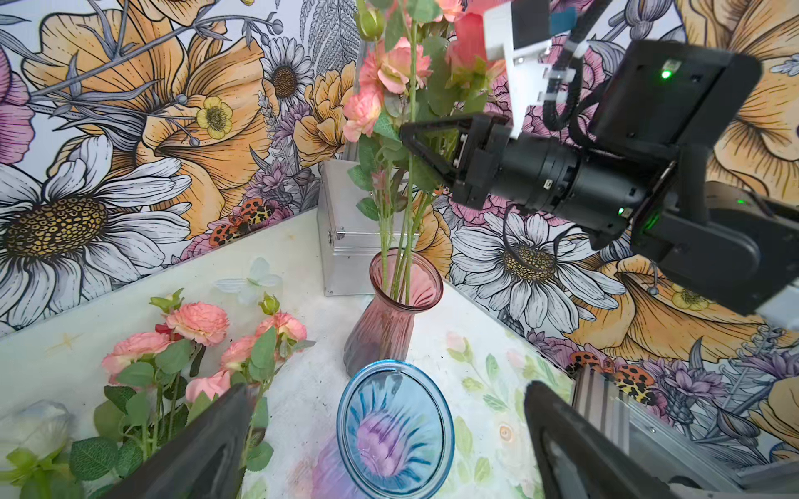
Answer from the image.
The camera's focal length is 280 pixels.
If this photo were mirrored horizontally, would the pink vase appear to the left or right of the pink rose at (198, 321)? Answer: Left.
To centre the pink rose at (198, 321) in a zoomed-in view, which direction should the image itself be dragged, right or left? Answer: Right.
